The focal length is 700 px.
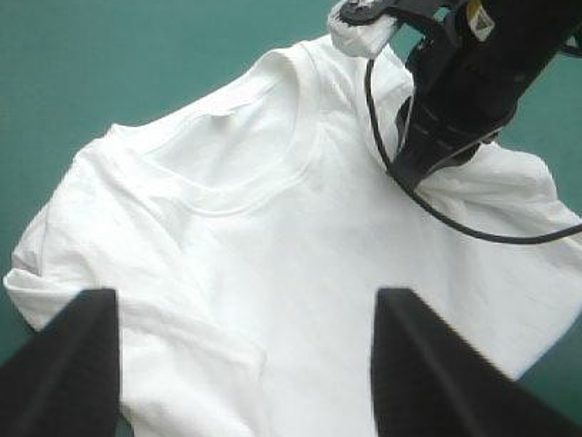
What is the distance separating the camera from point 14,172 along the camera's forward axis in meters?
0.51

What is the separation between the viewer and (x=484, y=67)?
15.90 inches

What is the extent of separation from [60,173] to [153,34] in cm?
14.9

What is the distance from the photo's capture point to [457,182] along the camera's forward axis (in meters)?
0.53

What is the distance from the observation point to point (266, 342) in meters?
0.47

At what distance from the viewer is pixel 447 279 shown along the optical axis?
1.678ft

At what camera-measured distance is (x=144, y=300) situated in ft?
1.46

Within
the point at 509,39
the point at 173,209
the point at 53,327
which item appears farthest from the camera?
the point at 173,209

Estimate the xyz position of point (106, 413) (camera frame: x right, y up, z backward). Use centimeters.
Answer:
(-2.8, -2.9, -11.0)

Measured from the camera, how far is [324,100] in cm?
55.0

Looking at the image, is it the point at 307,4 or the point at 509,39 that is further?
the point at 307,4

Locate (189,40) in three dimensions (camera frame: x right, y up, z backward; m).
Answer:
(-0.086, 0.150, -0.582)

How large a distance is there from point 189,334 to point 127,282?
0.169 ft

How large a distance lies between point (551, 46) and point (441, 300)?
195 mm

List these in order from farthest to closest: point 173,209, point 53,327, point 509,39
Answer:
point 173,209, point 509,39, point 53,327

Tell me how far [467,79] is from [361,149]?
0.14m

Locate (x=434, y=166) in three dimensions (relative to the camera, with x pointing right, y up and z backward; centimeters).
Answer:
(9.5, 3.5, -47.6)

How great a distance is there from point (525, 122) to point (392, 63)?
0.12 m

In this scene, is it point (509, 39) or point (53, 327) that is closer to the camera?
point (53, 327)

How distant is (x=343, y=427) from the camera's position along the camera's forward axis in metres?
0.46

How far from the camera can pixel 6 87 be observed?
54.6 centimetres

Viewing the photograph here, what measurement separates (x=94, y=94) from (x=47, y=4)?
107mm
